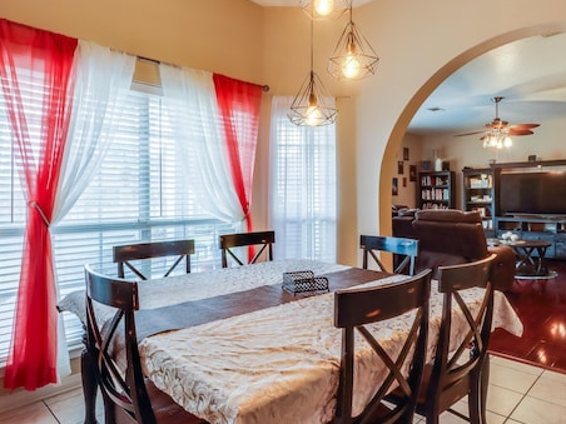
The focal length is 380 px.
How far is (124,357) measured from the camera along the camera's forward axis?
145 centimetres

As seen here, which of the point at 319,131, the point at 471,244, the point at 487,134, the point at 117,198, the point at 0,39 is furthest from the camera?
the point at 487,134

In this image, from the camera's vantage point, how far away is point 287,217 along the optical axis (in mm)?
3566

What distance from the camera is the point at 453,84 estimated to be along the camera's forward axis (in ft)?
15.8

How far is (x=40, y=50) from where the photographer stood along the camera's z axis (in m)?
2.38

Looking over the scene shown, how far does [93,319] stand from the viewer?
5.12 ft

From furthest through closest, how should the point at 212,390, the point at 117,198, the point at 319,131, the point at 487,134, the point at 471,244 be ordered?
the point at 487,134 → the point at 471,244 → the point at 319,131 → the point at 117,198 → the point at 212,390

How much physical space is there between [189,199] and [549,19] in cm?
289

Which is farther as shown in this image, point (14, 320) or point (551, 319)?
point (551, 319)

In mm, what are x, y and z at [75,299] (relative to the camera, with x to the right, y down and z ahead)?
(-959, 407, 1867)

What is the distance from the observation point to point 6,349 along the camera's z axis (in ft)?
7.95

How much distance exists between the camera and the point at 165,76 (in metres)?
2.95

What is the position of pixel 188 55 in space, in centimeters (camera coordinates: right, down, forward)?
(-76, -128, 314)

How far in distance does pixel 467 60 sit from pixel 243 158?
200 cm

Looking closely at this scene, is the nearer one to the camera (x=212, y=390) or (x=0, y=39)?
(x=212, y=390)

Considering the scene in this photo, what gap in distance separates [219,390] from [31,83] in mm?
2246

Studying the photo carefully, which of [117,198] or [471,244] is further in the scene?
[471,244]

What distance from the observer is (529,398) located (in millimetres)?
2261

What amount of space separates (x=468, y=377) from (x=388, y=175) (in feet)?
6.82

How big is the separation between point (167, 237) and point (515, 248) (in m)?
5.33

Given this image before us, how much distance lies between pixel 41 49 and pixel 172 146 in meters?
1.01

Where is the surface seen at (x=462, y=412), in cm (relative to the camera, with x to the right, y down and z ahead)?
(108, 120, 224)

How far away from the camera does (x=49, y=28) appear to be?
2.48 metres
